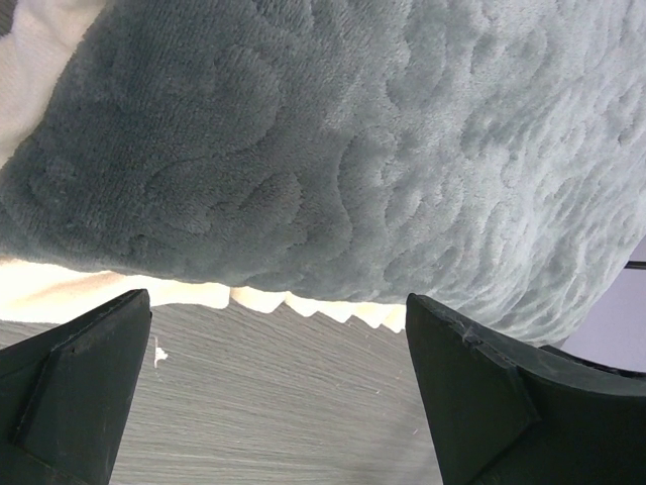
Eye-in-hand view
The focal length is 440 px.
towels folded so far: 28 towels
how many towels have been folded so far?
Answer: 28 towels have been folded so far.
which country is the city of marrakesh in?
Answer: morocco
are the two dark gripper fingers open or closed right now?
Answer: open, spread apart
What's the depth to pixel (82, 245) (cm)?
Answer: 14.2
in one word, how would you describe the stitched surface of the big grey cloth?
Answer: quilted
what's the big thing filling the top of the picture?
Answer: it's a soft, plush grey piece of fabric, maybe a blanket or pad.
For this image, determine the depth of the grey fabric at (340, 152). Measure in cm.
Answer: 14.6
